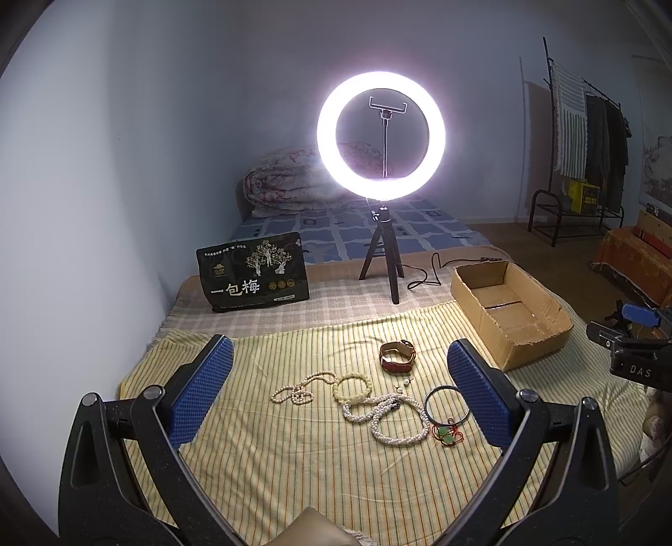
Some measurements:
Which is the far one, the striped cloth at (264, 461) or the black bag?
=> I think the black bag.
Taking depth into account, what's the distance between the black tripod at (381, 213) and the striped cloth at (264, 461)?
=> About 492 mm.
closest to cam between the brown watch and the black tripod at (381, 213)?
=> The brown watch is closer to the camera.
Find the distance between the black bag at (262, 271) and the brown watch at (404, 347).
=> It's about 329 mm.
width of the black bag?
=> Around 148 mm across.
